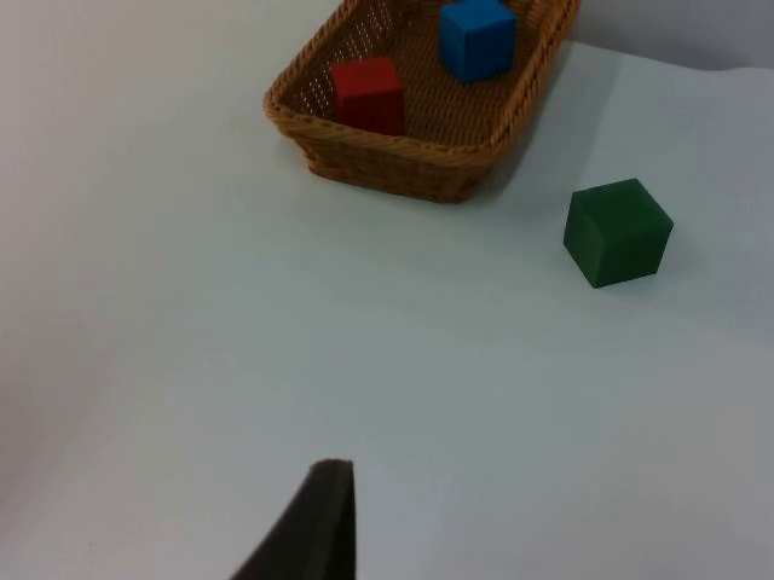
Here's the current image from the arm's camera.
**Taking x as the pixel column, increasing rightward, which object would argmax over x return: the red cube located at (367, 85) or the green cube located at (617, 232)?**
the green cube

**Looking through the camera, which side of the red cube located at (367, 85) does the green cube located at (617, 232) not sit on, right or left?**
left

